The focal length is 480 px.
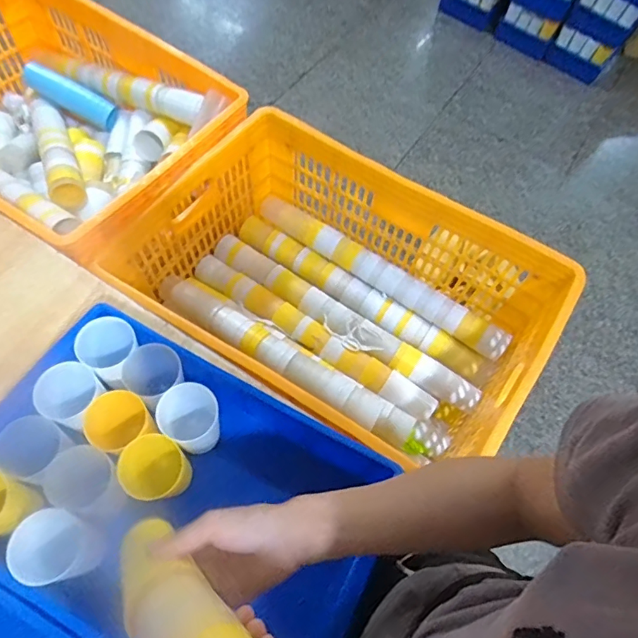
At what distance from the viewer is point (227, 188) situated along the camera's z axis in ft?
3.099

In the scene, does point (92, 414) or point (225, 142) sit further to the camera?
point (225, 142)

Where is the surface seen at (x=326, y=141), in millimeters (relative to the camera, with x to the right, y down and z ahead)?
(14, -323, 875)

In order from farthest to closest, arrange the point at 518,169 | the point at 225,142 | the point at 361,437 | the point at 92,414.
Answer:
1. the point at 518,169
2. the point at 225,142
3. the point at 361,437
4. the point at 92,414

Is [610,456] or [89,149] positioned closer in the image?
[610,456]

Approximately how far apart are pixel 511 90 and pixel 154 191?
6.120 feet

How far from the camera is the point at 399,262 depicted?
99.3cm

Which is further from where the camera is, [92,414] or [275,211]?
[275,211]

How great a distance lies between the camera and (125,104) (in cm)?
105.7

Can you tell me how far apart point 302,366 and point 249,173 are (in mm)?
415

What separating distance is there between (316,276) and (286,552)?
681 mm

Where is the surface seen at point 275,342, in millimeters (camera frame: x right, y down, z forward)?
(-77, 42, 855)

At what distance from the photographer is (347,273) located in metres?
0.994

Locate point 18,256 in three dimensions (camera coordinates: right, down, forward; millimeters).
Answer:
(-434, -91, 694)

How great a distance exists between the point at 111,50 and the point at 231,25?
1573 millimetres

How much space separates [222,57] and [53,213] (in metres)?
1.697

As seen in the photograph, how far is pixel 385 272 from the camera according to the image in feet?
3.183

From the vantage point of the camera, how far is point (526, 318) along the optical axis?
0.897m

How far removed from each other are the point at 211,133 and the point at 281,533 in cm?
71.7

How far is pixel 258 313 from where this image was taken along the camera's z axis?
93.5 cm

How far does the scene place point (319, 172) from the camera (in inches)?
37.21

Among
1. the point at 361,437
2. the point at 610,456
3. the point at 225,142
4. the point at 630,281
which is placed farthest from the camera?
the point at 630,281

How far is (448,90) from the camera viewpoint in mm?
2136
